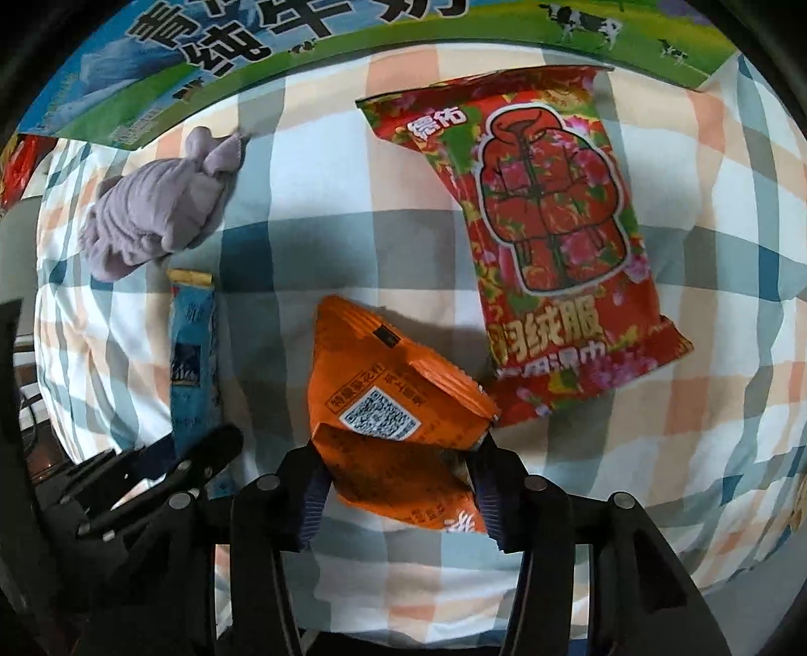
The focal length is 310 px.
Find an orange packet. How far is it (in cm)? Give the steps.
Position in the image: (388, 404)
Edge pixels: (308, 404), (490, 424)
Size in pixels = √((490 − 308)² + (424 − 404)²) = 183 px
Physical size ≈ 5.6 cm
Depth = focal length × physical size ÷ size in pixels = 310 × 5.6 ÷ 183 = 9.5 cm
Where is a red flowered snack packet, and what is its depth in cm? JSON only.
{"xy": [517, 144], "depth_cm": 7.9}
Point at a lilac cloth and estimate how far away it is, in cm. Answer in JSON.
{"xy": [147, 215], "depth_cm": 9.2}
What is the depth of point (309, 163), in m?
0.108
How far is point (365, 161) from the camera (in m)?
0.104
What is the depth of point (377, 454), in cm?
9.0
